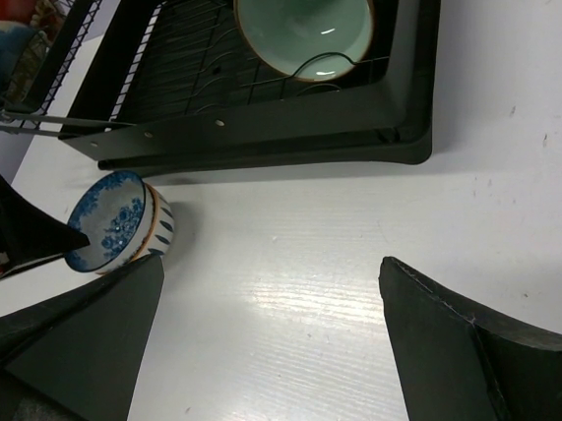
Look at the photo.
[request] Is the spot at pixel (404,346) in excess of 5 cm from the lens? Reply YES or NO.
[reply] YES
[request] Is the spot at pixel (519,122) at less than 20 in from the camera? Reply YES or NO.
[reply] YES
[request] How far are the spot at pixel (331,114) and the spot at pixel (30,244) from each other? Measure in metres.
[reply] Straight line: 0.303 m.
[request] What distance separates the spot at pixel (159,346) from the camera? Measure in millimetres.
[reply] It's roughly 398 mm from the lens.
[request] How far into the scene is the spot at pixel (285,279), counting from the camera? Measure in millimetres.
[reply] Roughly 358 mm.
